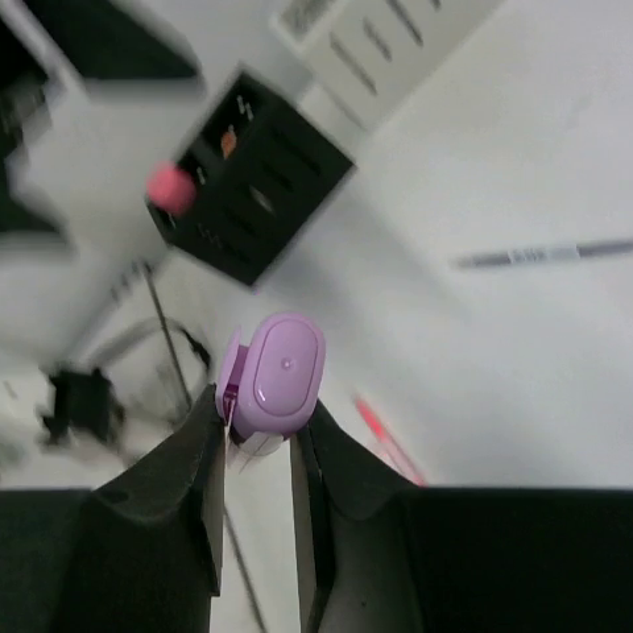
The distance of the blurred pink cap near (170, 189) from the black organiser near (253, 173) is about 9.0 centimetres.
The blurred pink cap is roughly 5.2 centimetres across.
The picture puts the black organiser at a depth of 52.4 centimetres.
